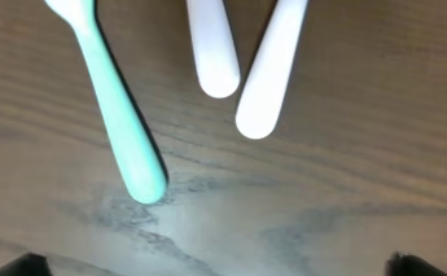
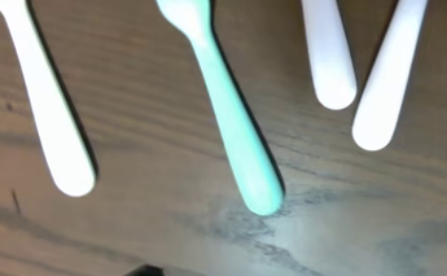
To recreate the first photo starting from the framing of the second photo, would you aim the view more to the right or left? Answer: Right.
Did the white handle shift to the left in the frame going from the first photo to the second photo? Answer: No.
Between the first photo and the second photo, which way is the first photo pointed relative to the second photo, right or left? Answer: Right.
